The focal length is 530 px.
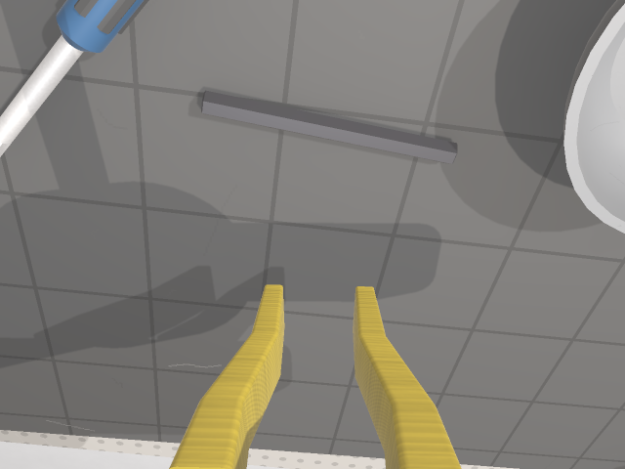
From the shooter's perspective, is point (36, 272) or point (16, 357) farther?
point (16, 357)

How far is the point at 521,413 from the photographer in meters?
0.252

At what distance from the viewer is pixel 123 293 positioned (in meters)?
0.204

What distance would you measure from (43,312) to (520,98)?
0.625 ft

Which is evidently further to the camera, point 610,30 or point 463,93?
point 463,93

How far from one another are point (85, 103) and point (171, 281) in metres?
0.073

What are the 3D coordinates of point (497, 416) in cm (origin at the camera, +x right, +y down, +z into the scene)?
(8.9, 8.7, 25.3)

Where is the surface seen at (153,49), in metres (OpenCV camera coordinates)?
(-0.044, -0.051, 0.147)

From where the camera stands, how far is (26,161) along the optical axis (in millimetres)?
169

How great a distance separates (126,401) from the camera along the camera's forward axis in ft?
0.806

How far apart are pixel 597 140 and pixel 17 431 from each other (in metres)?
0.282

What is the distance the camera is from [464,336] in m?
0.219

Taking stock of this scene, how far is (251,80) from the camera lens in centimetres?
15.2

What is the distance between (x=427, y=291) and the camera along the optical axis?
20.3 centimetres

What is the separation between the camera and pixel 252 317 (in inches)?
8.33

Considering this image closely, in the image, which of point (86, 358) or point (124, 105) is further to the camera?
point (86, 358)

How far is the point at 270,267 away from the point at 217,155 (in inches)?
1.92

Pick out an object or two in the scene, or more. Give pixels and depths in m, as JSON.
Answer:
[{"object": "screwdriver", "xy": [76, 38], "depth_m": 0.132}]
